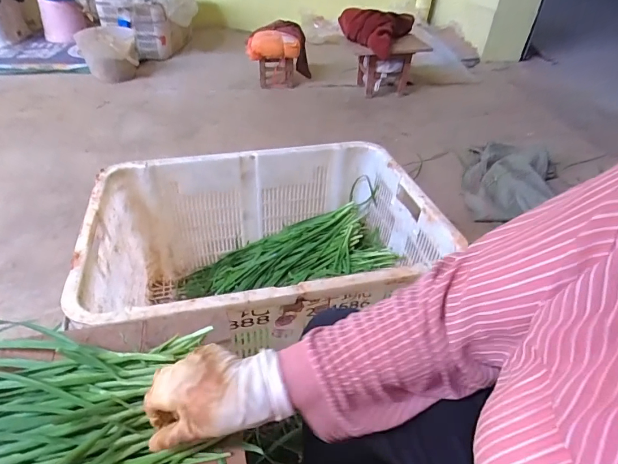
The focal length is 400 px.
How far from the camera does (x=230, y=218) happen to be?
1.055 metres

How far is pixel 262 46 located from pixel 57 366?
200.3 cm

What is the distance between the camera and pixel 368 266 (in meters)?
0.953

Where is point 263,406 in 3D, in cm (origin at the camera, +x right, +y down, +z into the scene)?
(-4.1, 15.4, 35.0)

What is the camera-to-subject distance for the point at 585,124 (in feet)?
5.579

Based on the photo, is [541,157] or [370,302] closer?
[370,302]

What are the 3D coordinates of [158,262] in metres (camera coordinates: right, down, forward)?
(-0.413, 0.084, 1.065)

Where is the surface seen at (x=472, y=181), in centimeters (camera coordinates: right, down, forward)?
(60.5, -18.7, 152.3)

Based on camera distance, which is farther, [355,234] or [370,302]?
[355,234]

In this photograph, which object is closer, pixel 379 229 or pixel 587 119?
pixel 379 229

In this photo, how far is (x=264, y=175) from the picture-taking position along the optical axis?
3.275ft

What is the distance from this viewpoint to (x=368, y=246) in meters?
1.008

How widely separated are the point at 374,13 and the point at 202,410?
76.62 inches

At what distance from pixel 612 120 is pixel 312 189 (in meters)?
1.401

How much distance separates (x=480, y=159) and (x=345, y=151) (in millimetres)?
829

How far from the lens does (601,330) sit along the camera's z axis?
0.213 meters

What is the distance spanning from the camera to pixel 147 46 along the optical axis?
2.417m

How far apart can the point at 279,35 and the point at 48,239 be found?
149.2 centimetres

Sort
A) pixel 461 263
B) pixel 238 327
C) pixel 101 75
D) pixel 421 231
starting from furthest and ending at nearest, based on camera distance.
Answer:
pixel 101 75
pixel 421 231
pixel 238 327
pixel 461 263

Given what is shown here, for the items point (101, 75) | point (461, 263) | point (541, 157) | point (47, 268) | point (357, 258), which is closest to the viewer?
point (461, 263)

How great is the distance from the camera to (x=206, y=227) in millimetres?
1056

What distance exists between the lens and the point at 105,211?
816mm

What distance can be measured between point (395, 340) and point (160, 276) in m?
0.874
